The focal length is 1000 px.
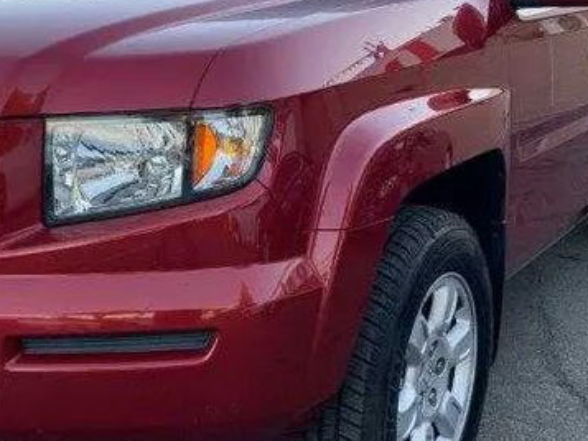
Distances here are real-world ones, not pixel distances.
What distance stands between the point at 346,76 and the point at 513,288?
112 inches

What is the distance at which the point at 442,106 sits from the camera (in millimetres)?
2496

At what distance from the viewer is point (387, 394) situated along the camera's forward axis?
2.31m

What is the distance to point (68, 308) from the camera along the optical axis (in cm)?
187

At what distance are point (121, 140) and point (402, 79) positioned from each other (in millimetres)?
755

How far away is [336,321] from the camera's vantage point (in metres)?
2.08

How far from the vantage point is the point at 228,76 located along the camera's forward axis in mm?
1935

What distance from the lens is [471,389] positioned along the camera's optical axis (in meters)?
2.80

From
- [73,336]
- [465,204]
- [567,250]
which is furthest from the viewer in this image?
[567,250]

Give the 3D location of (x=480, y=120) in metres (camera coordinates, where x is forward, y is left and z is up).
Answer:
(2.67, -0.49, 0.26)

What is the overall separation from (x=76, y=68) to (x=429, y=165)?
35.1 inches

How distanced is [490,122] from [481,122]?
0.06 metres

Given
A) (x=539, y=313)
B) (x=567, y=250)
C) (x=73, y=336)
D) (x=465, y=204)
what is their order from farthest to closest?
(x=567, y=250)
(x=539, y=313)
(x=465, y=204)
(x=73, y=336)

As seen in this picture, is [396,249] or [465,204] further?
[465,204]

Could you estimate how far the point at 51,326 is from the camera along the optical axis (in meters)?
1.87

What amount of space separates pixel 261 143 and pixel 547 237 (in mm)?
1885

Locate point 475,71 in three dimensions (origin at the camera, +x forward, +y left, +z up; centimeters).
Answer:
(272, -48, 40)

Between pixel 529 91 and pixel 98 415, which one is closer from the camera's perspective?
pixel 98 415

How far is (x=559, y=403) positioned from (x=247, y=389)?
72.8 inches

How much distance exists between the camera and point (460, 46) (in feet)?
8.74

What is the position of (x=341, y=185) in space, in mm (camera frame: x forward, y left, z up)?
(2077, -97, 73)

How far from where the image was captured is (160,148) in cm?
194

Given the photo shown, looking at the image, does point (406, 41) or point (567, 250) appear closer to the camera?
point (406, 41)
